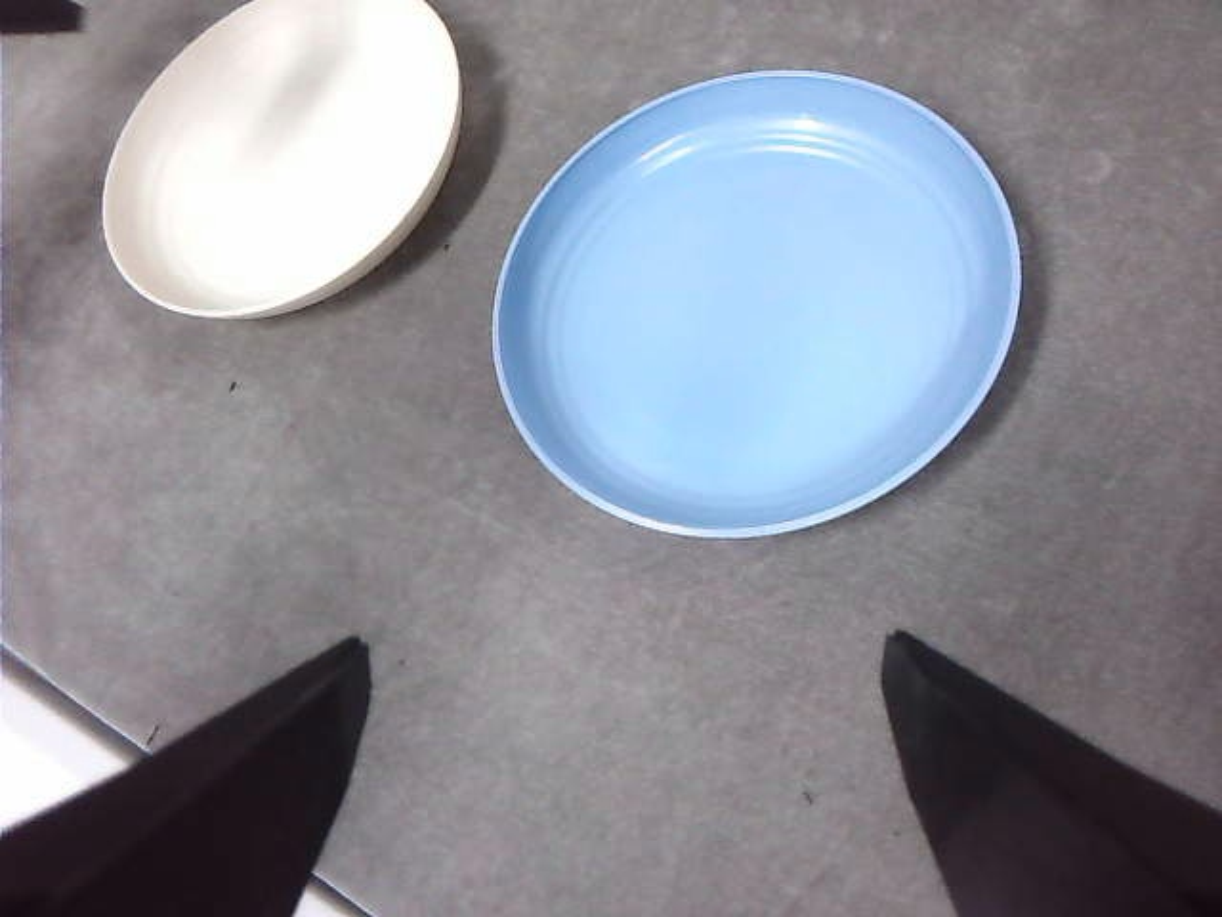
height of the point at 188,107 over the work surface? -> 2.0 cm
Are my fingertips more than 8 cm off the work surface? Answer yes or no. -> yes
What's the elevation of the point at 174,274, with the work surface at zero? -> 1.9 cm
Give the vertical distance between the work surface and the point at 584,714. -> 0.0 cm
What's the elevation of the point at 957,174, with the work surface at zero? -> 2.2 cm
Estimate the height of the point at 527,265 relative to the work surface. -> 1.8 cm
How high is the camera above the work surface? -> 31.1 cm
